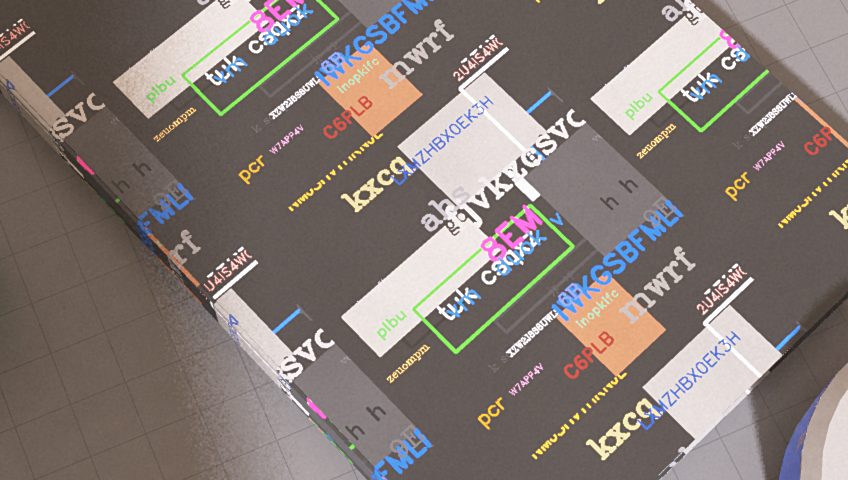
Input: What is the distance between the camera and the spot at pixel [692, 62] (cm)? Format: JSON
Output: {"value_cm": 47.1}
Input: At what distance from the camera does the spot at pixel [108, 109] appear (cm)? Format: JSON
Output: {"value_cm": 46.2}
Input: Not the pixel distance, the real one: how far is the spot at pixel [371, 449] from the spot at pixel [573, 425] (cm)? Format: JSON
Output: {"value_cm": 5.0}
Input: Estimate the true distance between the spot at pixel [103, 193] and the spot at pixel [108, 109]. I need it in cm. Format: JSON
Output: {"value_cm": 2.2}
Input: Estimate how far from the lens the spot at pixel [371, 449] is. I need it in cm. Format: JSON
Output: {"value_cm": 43.1}
